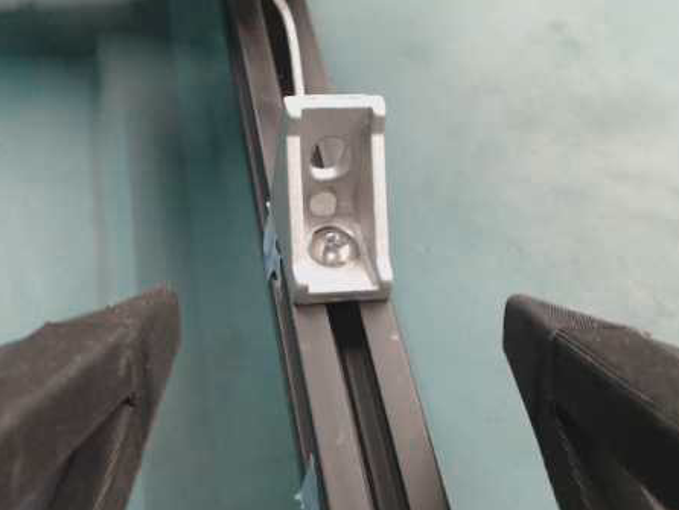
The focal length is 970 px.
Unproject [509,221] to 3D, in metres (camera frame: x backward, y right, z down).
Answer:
(-0.259, 0.045, -0.009)

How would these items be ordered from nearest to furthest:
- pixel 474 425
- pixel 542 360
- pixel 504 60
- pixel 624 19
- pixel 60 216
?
pixel 542 360
pixel 474 425
pixel 60 216
pixel 504 60
pixel 624 19

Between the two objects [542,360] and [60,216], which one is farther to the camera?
[60,216]

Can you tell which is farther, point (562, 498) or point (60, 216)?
point (60, 216)

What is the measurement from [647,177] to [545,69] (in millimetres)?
56

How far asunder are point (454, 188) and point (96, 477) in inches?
6.02

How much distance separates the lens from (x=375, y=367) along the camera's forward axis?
0.171m

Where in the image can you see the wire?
[283,14]

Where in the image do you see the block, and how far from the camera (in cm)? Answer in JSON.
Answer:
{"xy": [340, 227], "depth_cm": 18.8}

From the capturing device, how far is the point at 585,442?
13.7 cm

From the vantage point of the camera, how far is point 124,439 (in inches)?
5.78

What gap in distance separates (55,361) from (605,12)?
0.904ft

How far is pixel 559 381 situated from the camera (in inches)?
5.30

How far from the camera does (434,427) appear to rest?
20.8 cm

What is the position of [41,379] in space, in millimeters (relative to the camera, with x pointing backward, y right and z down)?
(-118, -37, 15)

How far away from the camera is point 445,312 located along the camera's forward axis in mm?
233

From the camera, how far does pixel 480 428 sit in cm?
20.9

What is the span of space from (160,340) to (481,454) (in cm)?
8.0

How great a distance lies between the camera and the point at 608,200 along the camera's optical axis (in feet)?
0.889
